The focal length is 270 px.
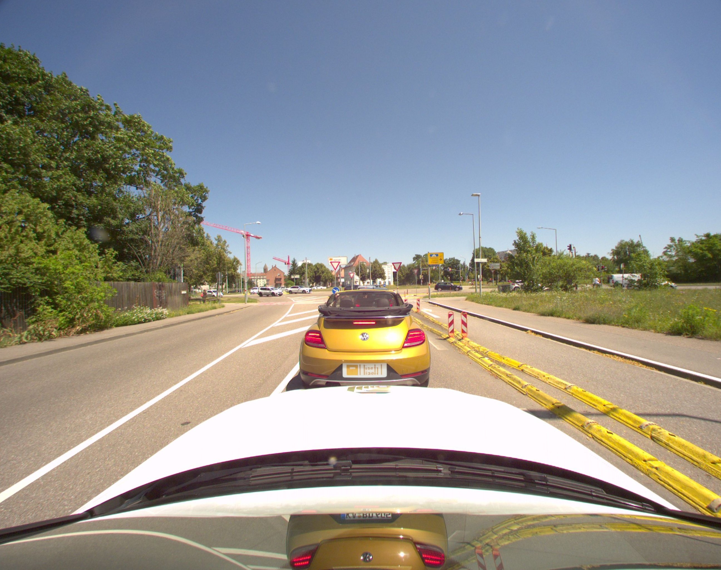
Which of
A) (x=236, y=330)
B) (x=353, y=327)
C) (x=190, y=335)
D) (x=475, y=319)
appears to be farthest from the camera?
(x=475, y=319)

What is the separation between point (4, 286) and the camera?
8335 millimetres

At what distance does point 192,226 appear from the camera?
76.9ft

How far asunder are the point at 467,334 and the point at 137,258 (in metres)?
20.6

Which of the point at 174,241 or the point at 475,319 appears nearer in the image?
the point at 475,319

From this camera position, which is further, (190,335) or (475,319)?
(475,319)

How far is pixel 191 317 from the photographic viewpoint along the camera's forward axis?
15379mm

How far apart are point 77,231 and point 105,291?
4184 mm

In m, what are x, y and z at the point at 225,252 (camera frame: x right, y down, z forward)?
(-19.39, -4.29, 37.38)

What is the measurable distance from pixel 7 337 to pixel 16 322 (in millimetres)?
460

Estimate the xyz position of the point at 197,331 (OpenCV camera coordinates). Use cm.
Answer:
(-646, 182, 1039)

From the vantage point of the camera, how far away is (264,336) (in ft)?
28.1

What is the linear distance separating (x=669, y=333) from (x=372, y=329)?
26.0ft

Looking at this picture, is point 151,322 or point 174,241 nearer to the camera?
point 151,322

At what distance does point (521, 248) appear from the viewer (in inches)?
926

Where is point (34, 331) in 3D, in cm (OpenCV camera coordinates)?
(-1051, 149, 855)

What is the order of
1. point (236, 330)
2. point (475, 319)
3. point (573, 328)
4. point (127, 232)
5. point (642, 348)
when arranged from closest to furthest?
point (642, 348) → point (573, 328) → point (236, 330) → point (475, 319) → point (127, 232)

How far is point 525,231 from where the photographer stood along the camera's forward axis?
23.1 meters

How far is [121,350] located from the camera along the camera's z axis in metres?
7.35

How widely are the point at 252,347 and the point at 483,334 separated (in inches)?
258

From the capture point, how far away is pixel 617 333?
22.9ft

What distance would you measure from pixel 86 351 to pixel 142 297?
26.0 feet

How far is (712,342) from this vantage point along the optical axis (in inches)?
221
